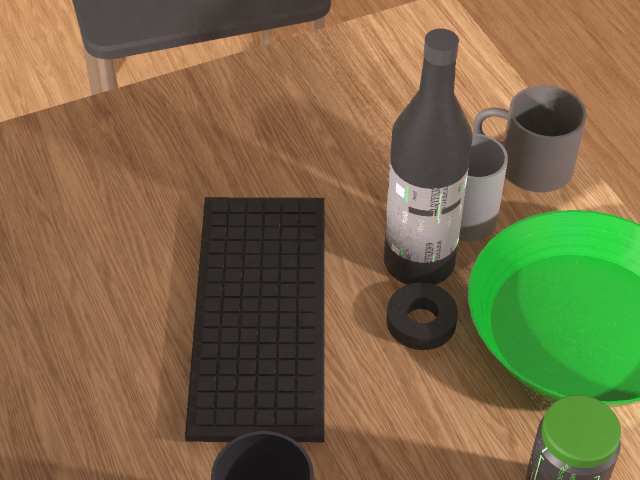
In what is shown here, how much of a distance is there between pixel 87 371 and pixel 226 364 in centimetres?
13.8

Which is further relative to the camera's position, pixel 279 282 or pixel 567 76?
pixel 567 76

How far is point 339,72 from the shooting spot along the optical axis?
152.2 cm

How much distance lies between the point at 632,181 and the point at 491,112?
1.277m

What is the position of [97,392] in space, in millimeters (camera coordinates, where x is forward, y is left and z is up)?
(1224, 215, -148)

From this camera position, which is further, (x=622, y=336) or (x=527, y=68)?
(x=527, y=68)

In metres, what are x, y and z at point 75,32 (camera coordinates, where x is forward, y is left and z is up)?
(2.861, 0.553, 0.470)

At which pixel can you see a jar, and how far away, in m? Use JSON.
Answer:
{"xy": [575, 441], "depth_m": 1.038}

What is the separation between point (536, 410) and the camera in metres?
1.213

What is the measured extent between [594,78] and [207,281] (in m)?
1.689

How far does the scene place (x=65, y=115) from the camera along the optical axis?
147.2cm

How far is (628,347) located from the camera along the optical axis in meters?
1.256

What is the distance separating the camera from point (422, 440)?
3.907ft

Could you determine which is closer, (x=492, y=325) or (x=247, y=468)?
(x=247, y=468)

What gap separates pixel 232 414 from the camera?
3.899ft

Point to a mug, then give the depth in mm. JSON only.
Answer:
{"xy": [537, 152], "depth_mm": 1352}

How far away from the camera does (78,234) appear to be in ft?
4.442

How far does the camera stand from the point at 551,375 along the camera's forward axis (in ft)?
4.050

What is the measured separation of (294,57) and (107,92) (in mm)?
230
